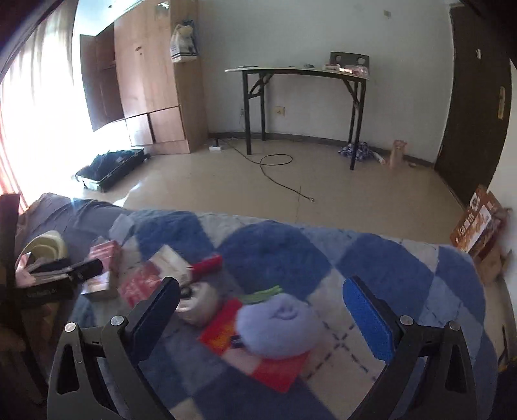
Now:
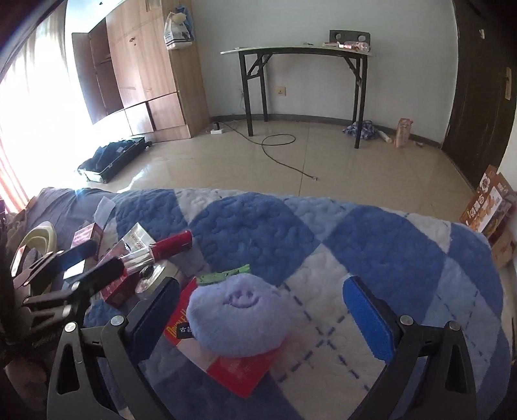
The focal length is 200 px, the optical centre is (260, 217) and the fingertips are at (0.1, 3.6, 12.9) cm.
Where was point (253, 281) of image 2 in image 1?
[291, 299]
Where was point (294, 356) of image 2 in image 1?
[318, 357]
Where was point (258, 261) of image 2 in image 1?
[283, 282]
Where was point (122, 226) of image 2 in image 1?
[144, 245]
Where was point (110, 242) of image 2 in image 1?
[132, 260]
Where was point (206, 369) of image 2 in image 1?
[251, 373]
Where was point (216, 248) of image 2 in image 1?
[244, 271]
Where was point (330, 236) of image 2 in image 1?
[340, 261]
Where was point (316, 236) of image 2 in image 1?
[330, 261]
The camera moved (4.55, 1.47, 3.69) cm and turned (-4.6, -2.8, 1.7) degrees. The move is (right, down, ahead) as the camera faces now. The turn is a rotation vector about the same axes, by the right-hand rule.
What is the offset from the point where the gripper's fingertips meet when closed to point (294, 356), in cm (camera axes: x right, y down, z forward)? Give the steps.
Match in image 1: (318, 357)
Lens distortion: too large to triangulate
Depth ≈ 14.2 cm
Right of the camera ≈ 3.0 cm
Down from the camera ≈ 12.2 cm
From the fingertips = (right, down, depth) - fingertips = (3.0, 12.2, 14.2) - (0.1, 3.6, 12.9) = (2.9, 8.6, 1.3) cm
Is that point where the fingertips would close? no
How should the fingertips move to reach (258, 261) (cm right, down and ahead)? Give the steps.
Match in image 1: (283, 282)
Lens distortion: small
Without the rotation = (283, 282) rotated by (4.6, 2.8, -1.7) degrees = (294, 264)
Shift in x = 294 - 258 = 36 px
Pixels from centre = 294 - 260 = 34 px
Depth = (focal length * move right - pixels from centre * move ahead) / shift = (200 * 4.55 - 34 * 3.69) / 36 = (910 - 125.46) / 36 = 784.54 / 36 = 21.8 cm
Right of the camera = (x - centre x) * depth / focal length = (258 - 260) * 21.8 / 200 = -0.2 cm
Down from the camera = (y - centre y) * depth / focal length = (261 - 217) * 21.8 / 200 = 4.8 cm
From the fingertips = (right, down, depth) - fingertips = (-0.2, 4.8, 21.8) - (0.1, 3.6, 12.9) = (-0.3, 1.2, 8.9) cm
Is that point where the fingertips would close? no
